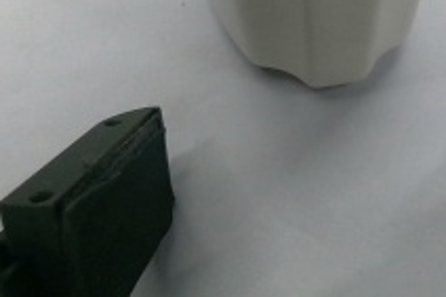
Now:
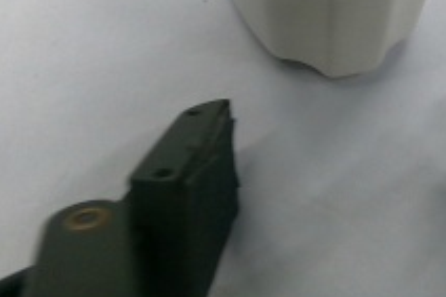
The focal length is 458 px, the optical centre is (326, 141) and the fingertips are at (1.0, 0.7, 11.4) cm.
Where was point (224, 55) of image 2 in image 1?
[199, 62]
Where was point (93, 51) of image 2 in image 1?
[61, 56]
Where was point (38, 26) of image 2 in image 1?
[5, 29]
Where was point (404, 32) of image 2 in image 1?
[397, 39]
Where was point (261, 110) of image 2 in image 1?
[235, 122]
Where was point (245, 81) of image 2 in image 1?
[220, 90]
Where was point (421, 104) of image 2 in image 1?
[418, 118]
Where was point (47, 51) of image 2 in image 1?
[12, 56]
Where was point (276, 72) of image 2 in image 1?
[255, 81]
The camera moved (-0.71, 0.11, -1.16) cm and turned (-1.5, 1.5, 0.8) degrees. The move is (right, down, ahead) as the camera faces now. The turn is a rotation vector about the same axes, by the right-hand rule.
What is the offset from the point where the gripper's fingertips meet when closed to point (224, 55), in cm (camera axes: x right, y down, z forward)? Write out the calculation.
In image 1: (199, 62)
Lens distortion: small
With the camera's turn undone = (199, 62) rotated by (1.5, -1.5, -0.8) degrees = (184, 51)
Shift in x = 184 − 224 = -40 px
Pixels from centre = 184 − 326 = -142 px
Depth = (focal length × move right − pixels from centre × move ahead) / shift = (458 × (-0.71) − (-142) × (-1.16)) / (-40) = (-325.18 − 164.72) / (-40) = -489.9 / (-40) = 12.2 cm
Right of the camera = (x − centre x) × depth / focal length = (224 − 326) × 12.2 / 458 = -2.7 cm
Down from the camera = (y − centre y) × depth / focal length = (55 − 141) × 12.2 / 458 = -2.3 cm
Offset = (right, down, depth) − fingertips = (-2.7, -2.3, 12.2) − (1.0, 0.7, 11.4) = (-3.7, -3.0, 0.8) cm
Between the fingers? no
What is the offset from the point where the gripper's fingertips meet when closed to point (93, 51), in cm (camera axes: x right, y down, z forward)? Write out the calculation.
In image 1: (61, 56)
Lens distortion: small
With the camera's turn undone = (61, 56) rotated by (1.5, -1.5, -0.8) degrees = (42, 46)
Shift in x = 42 − 93 = -51 px
Pixels from centre = 42 − 326 = -284 px
Depth = (focal length × move right − pixels from centre × move ahead) / shift = (458 × (-0.71) − (-284) × (-1.16)) / (-51) = (-325.18 − 329.44) / (-51) = -654.62 / (-51) = 12.8 cm
Right of the camera = (x − centre x) × depth / focal length = (93 − 326) × 12.8 / 458 = -6.5 cm
Down from the camera = (y − centre y) × depth / focal length = (51 − 141) × 12.8 / 458 = -2.5 cm
Offset = (right, down, depth) − fingertips = (-6.5, -2.5, 12.8) − (1.0, 0.7, 11.4) = (-7.5, -3.2, 1.4) cm
Between the fingers? no
